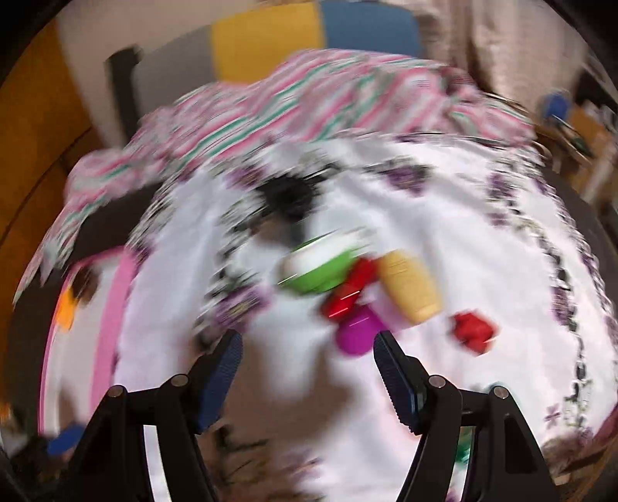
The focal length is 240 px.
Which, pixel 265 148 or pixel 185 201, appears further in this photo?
pixel 265 148

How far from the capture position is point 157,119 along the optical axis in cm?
60.3

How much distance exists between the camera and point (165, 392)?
0.204 feet

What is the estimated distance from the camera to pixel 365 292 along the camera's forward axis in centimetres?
21.2

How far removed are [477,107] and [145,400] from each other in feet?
2.20

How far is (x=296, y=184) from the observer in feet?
0.70

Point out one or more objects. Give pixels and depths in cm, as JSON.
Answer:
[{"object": "magenta disc", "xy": [357, 334], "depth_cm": 17.1}, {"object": "green bowl", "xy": [320, 270], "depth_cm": 18.5}, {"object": "tan cup", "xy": [409, 285], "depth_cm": 19.0}]

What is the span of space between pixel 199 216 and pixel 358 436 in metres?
0.31

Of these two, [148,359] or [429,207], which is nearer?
[148,359]

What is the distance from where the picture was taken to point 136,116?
0.68m

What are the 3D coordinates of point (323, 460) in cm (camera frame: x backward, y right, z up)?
(-13.6, 1.2, -14.3)

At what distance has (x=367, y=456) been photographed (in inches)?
5.31

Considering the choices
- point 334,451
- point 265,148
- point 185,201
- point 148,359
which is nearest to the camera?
point 334,451

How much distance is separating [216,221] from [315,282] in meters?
0.17

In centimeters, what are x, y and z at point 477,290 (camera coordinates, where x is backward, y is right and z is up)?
(-20.0, 17.5, -2.1)

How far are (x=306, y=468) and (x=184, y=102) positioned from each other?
0.89m

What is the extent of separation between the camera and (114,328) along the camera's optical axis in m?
0.20

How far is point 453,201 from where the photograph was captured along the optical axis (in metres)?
0.26
